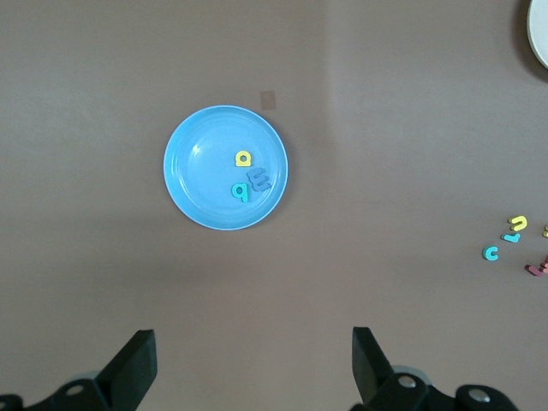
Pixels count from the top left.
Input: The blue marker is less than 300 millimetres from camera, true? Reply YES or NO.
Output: not in the image
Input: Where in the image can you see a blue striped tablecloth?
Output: no blue striped tablecloth visible
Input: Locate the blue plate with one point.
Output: (189,193)
